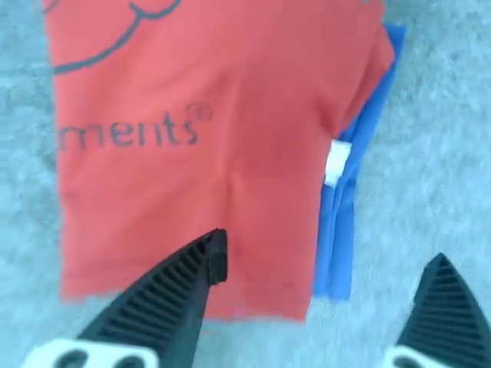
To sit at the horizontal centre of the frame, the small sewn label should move left.
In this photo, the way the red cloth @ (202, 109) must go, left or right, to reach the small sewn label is right.
